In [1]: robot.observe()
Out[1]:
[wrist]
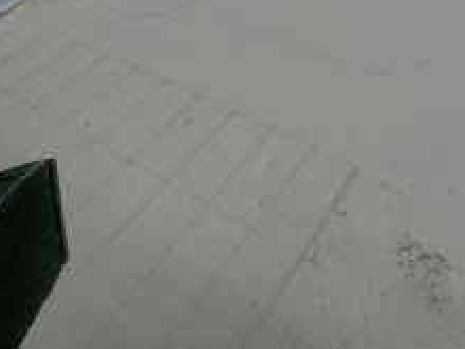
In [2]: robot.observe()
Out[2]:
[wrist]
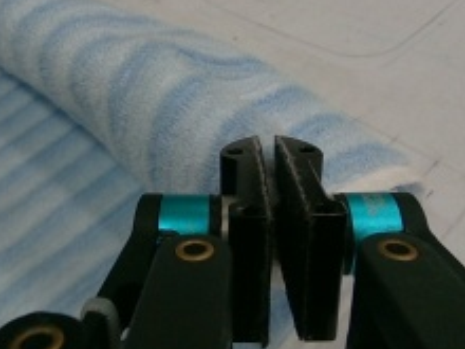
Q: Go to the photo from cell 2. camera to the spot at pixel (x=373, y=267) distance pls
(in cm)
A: 6.6
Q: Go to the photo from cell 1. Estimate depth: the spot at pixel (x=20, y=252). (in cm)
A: 7.8
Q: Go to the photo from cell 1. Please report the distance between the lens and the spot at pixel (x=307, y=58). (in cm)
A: 23.0
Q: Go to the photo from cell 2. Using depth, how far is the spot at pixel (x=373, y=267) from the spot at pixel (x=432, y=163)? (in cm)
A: 13.2
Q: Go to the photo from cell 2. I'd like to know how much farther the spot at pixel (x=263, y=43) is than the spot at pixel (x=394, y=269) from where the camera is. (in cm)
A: 18.7
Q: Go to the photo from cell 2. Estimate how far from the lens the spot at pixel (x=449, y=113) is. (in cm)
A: 20.0
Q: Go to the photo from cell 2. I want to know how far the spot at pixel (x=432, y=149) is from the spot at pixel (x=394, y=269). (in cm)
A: 13.8
